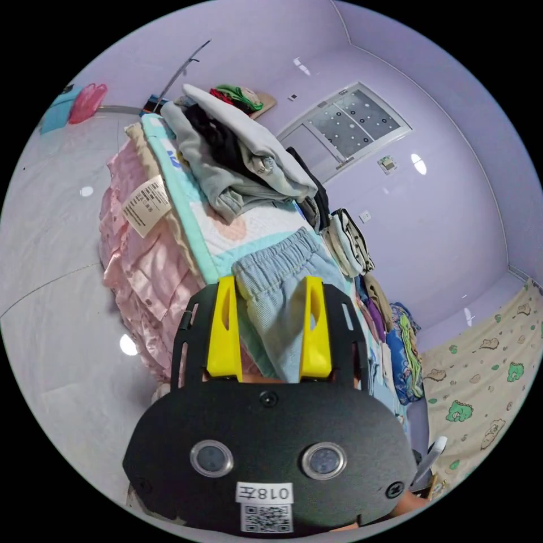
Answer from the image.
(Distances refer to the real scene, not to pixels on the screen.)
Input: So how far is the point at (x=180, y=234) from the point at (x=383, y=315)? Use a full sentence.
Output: The real-world distance between the point at (x=180, y=234) and the point at (x=383, y=315) is approximately 41.7 inches.
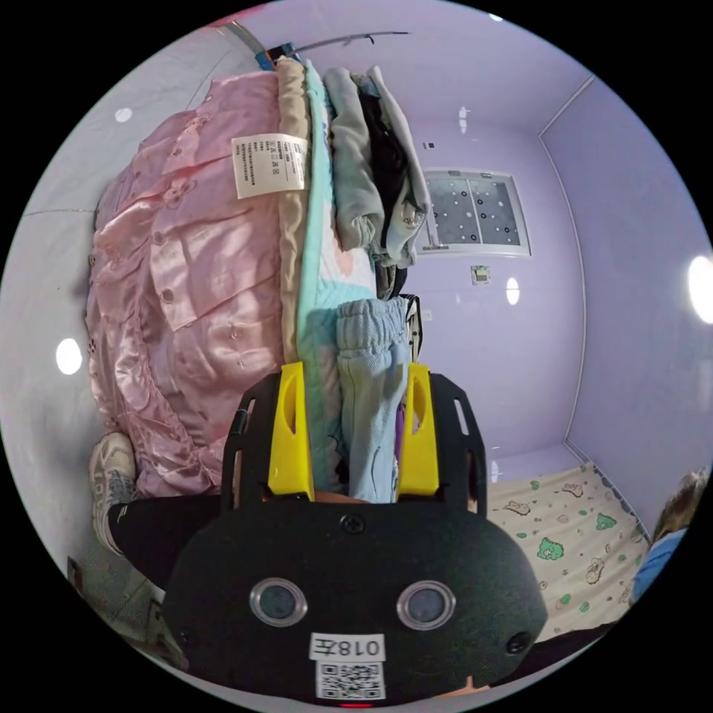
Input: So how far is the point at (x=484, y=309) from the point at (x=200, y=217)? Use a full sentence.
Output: The real-world distance between the point at (x=484, y=309) and the point at (x=200, y=217) is approximately 89.4 inches.
